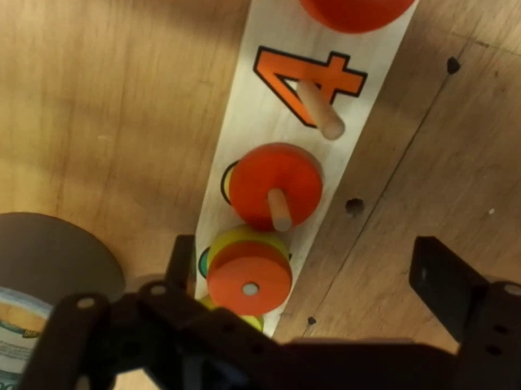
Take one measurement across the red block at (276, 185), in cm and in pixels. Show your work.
True size ≈ 3.8 cm
Opposite edges: (228, 192), (321, 179)
Apparent size = √((321 − 228)² + (192 − 179)²) = 94 px
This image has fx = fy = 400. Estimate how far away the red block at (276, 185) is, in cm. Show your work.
Distance = focal length × true size ÷ apparent size = 400 × 3.8 ÷ 94 = 16.2 cm
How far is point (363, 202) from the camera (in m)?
0.188
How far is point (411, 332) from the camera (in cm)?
23.4
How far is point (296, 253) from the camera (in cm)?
20.1
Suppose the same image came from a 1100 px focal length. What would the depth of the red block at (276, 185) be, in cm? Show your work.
Distance = focal length × true size ÷ apparent size = 1100 × 3.8 ÷ 94 = 44.5 cm
